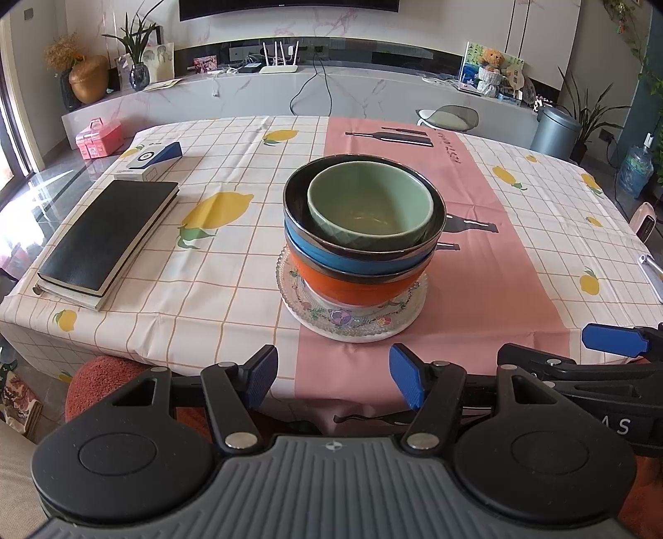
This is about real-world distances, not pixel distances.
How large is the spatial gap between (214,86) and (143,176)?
1316 mm

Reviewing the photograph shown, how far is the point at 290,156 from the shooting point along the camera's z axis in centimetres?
48.5

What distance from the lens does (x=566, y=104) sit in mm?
1352

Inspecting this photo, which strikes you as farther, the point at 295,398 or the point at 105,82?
the point at 105,82

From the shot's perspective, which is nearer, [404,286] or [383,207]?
[404,286]

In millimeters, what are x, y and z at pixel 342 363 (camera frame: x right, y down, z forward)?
(9, 72, 252)

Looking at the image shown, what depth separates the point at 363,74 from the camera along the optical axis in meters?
1.35

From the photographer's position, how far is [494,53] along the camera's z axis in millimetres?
1220

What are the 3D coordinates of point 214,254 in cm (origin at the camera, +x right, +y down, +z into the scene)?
(-13.5, -2.6, 33.4)

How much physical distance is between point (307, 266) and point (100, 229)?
30.7 cm

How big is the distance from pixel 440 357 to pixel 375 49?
177.0cm

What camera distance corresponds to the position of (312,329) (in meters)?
0.26

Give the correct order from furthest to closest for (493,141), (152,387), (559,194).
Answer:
(493,141) > (559,194) > (152,387)

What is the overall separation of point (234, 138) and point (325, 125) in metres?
0.18

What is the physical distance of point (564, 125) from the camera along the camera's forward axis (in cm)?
112.1

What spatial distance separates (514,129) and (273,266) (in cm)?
174.6

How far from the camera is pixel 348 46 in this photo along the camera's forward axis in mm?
1381

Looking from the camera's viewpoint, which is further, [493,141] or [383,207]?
[493,141]

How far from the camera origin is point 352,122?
0.60 meters

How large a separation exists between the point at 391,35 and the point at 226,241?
166.5cm

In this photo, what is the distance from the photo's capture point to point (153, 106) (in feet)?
4.55

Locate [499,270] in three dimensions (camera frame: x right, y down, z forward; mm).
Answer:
(203, -8, 336)

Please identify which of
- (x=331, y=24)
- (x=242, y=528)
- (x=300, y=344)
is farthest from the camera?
(x=331, y=24)
